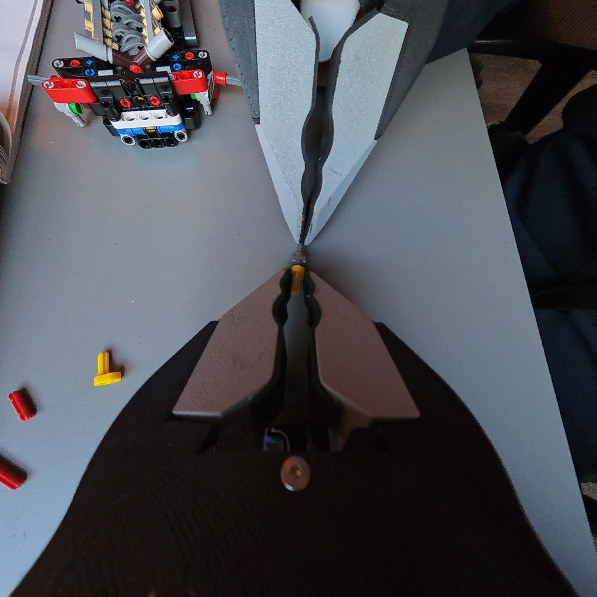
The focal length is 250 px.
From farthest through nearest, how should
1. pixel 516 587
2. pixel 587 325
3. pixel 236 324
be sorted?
pixel 587 325, pixel 236 324, pixel 516 587

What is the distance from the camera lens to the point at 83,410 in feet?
0.420

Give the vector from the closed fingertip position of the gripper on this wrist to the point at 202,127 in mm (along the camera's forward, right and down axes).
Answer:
(20, -66, -103)

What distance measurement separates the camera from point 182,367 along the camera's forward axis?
77 millimetres

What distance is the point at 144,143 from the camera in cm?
16.3

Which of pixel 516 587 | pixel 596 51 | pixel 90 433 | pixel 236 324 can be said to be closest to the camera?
pixel 516 587

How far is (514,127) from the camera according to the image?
390mm

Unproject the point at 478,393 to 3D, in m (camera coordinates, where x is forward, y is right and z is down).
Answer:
(0.147, 0.106, 0.056)

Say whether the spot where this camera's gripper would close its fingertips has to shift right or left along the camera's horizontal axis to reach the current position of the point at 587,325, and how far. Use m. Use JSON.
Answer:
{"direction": "right", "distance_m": 0.188}

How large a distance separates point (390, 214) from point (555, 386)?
0.176 meters

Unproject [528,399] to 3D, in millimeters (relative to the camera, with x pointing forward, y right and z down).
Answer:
(148, 136, 60)

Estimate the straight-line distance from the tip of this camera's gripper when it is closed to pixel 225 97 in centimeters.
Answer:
14.2

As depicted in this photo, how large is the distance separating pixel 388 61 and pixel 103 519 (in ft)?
0.556

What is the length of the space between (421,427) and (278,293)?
72mm

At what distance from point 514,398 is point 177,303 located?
205mm

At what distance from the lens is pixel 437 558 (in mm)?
40

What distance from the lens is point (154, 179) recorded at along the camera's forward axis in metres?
0.161

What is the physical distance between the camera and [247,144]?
172 mm

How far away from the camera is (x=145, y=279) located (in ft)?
0.478

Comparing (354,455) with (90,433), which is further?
(90,433)

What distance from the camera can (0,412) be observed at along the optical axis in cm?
12.5

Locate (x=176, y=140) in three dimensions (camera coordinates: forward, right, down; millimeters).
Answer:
(165, -80, -104)

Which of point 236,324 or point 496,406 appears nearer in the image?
point 236,324

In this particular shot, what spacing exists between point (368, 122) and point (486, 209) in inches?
4.61

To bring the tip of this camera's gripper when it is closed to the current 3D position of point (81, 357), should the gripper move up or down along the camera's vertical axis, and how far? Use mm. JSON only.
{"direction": "down", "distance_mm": 46}

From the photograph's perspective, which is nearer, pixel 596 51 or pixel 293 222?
pixel 293 222

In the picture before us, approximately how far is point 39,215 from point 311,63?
0.566 ft
